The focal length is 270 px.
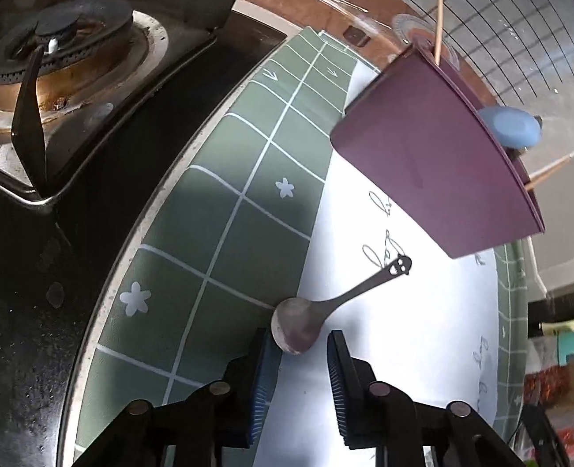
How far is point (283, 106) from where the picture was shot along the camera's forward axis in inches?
7.49

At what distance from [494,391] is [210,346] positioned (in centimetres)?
32.9

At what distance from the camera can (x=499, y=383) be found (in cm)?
22.3

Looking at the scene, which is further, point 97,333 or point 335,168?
point 335,168

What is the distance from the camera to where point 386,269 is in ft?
0.602

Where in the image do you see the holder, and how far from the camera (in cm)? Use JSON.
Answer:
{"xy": [429, 157], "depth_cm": 17.0}

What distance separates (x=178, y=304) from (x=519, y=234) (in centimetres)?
26.2

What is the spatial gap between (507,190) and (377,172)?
106mm

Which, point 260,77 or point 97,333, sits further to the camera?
point 260,77

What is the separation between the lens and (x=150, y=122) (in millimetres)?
134

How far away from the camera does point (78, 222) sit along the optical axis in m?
0.098

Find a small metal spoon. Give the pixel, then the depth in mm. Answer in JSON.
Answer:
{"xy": [297, 327], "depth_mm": 130}

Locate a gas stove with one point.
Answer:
[54,55]

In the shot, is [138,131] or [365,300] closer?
[138,131]

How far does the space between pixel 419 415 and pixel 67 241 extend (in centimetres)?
14.9

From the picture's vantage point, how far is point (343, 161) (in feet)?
0.677

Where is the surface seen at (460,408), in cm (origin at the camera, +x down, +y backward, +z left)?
(4.7, -5.2, -4.9)

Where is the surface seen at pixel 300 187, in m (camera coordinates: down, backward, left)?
(-0.030, -0.172, -0.008)

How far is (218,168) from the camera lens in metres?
0.143

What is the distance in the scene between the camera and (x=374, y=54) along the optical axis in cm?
30.2
